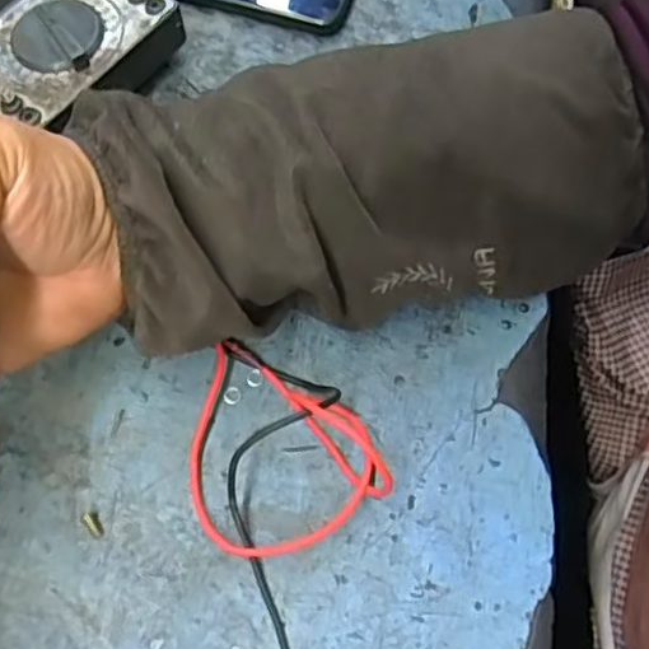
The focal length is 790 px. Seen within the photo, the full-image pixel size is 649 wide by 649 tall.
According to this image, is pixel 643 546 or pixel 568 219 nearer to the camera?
pixel 568 219

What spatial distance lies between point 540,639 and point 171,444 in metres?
0.17

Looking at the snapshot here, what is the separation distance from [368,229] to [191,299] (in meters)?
0.08

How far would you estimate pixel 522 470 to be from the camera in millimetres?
345

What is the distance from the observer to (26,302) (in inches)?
11.58

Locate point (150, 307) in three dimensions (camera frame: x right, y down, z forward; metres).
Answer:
(-0.067, -0.008, 0.298)

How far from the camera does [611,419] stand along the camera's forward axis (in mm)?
627

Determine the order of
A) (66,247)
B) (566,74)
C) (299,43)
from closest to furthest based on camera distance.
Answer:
(66,247)
(566,74)
(299,43)

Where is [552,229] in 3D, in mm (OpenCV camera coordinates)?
(96, -42, 335)

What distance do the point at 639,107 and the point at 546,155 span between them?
0.05 metres

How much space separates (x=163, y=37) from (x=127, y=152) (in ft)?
0.53

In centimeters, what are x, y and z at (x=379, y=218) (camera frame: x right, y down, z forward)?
(2.2, -4.4, 31.7)

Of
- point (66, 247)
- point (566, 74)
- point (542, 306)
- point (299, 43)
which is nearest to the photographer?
point (66, 247)

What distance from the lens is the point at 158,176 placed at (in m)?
0.28

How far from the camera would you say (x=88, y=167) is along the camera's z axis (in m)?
0.28

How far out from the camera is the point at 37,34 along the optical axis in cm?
38.3

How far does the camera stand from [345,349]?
36.8cm

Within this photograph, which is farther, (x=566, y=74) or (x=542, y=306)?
(x=542, y=306)

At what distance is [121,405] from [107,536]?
56mm

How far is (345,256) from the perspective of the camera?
32.0 cm

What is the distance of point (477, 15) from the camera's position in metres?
0.44

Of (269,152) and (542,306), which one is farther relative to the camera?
(542,306)

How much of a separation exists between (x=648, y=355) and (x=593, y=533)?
0.451ft
